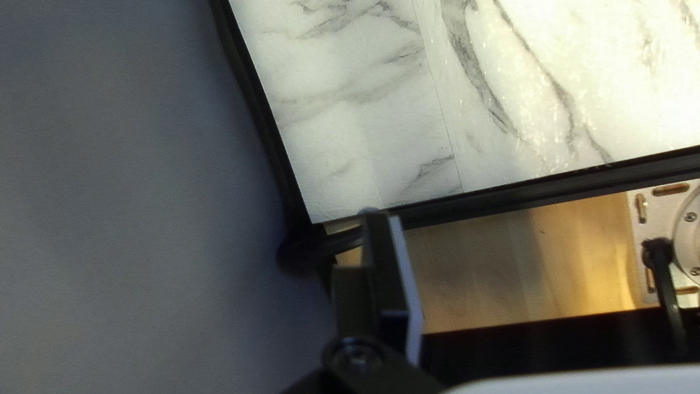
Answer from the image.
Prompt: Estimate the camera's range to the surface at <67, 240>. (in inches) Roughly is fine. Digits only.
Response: 15

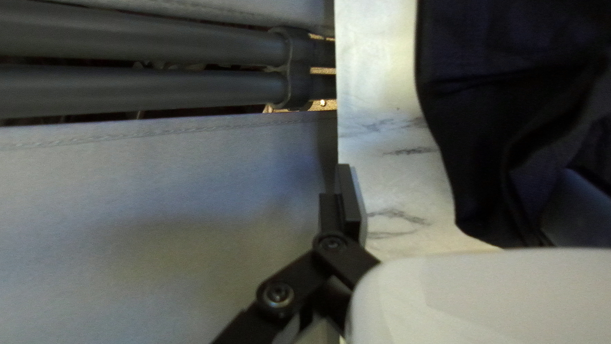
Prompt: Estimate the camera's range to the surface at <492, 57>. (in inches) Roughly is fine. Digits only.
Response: 6

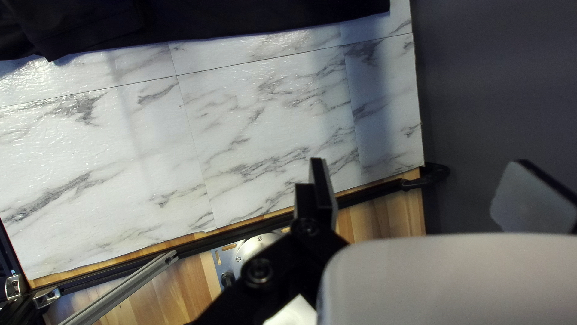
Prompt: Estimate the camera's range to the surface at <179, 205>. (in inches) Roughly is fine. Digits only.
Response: 22

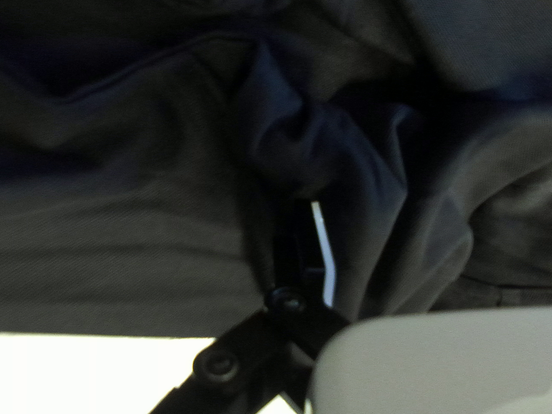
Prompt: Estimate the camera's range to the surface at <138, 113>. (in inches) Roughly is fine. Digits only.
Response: 5

